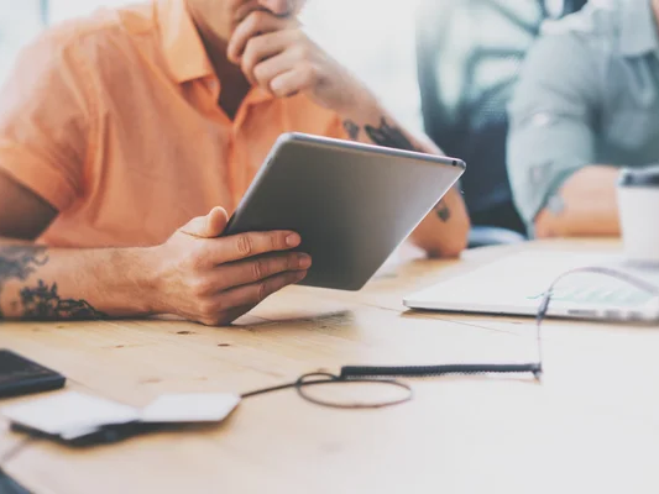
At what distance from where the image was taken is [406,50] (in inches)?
76.2

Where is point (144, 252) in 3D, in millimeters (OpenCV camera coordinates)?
(-216, 6, 757)

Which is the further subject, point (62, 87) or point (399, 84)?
point (399, 84)

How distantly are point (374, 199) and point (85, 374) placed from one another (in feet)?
1.07

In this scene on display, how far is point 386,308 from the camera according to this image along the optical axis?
77 cm

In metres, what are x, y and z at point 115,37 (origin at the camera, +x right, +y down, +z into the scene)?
(-0.36, -0.35, 1.10)

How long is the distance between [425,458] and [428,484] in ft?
0.10

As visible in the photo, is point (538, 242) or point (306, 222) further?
point (538, 242)

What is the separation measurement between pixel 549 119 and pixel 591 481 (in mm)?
1555

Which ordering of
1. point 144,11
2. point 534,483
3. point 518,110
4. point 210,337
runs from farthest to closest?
point 518,110
point 144,11
point 210,337
point 534,483

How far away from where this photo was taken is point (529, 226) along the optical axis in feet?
5.27

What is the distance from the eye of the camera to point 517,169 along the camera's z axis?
172 centimetres

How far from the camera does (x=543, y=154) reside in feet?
5.47

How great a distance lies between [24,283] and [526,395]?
1.94 feet

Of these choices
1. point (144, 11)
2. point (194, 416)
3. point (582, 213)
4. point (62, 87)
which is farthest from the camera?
point (582, 213)

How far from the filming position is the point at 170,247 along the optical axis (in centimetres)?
72

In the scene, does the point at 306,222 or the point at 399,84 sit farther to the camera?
the point at 399,84

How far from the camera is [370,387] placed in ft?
1.57

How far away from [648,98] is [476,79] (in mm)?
472

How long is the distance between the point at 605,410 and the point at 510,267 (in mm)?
567

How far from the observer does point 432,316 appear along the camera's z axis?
28.1 inches

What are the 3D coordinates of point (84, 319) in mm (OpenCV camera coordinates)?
(-275, 81, 730)

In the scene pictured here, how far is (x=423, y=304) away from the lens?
2.41ft
